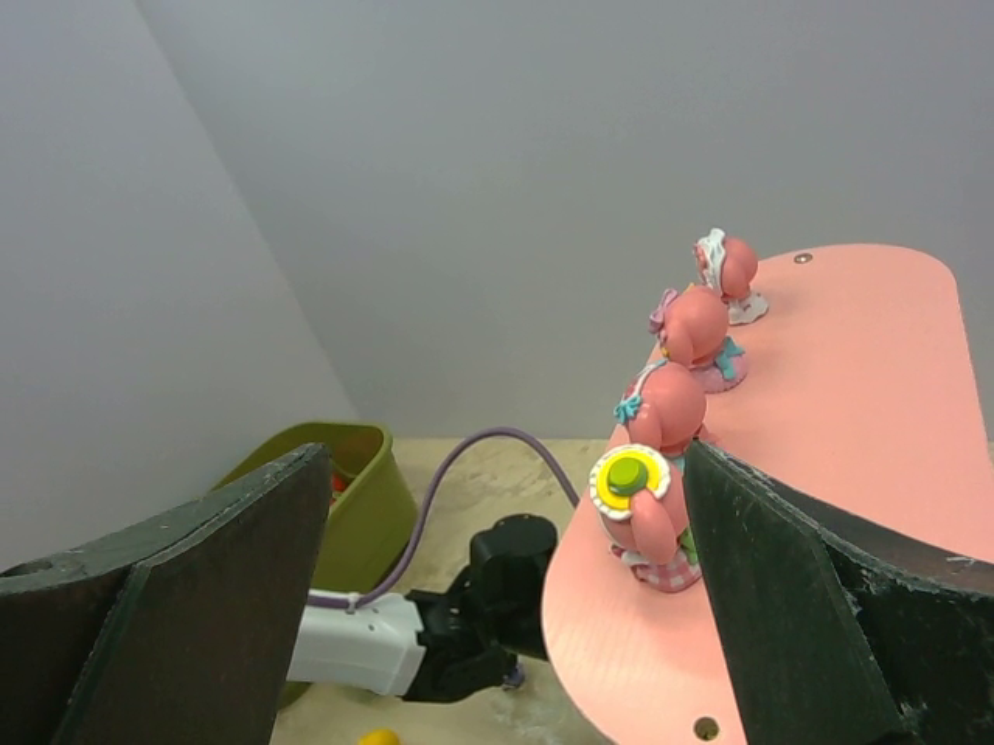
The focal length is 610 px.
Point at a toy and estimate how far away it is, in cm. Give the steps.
Pixel: (726, 259)
Edge pixels: (707, 236), (761, 316)
Apparent size = √((761 - 707)² + (316 - 236)²) = 97 px
True size ≈ 6.6 cm
Distance from the camera = focal length · true size / apparent size = 610 · 6.6 / 97 = 41.5 cm
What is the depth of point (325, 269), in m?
1.012
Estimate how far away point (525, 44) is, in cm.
66.9
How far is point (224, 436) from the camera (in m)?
0.962
